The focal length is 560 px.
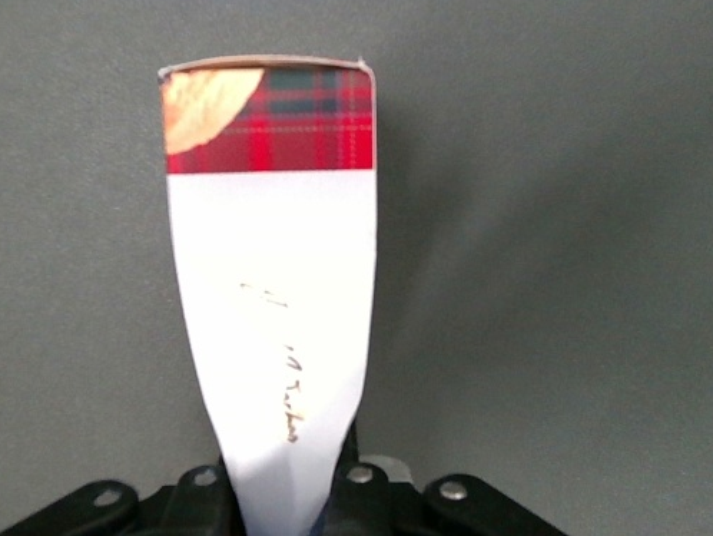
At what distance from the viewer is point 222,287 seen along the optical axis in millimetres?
112

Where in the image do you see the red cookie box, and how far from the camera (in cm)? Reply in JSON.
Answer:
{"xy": [277, 297], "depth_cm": 11.2}

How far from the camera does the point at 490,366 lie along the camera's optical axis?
19.9cm

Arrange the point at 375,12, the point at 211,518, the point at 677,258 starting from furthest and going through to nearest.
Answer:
the point at 677,258, the point at 375,12, the point at 211,518

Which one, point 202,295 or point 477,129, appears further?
point 477,129

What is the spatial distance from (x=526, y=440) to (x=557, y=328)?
0.142ft

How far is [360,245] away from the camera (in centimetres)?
11.2

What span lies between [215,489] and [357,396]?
0.03 metres

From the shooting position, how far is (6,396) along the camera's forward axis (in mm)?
195

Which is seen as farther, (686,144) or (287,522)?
(686,144)

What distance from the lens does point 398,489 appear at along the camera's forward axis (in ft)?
0.40

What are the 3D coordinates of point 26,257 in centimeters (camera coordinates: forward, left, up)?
(18.3, 11.2, 0.4)

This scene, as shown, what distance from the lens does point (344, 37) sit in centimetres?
17.1

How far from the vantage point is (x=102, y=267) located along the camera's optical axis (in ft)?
0.61

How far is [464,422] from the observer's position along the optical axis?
0.20 m

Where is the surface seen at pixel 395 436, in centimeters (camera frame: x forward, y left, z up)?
(20.4, -1.4, -6.1)

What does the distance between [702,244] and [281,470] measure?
0.522 ft

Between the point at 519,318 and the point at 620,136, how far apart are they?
6.8 cm
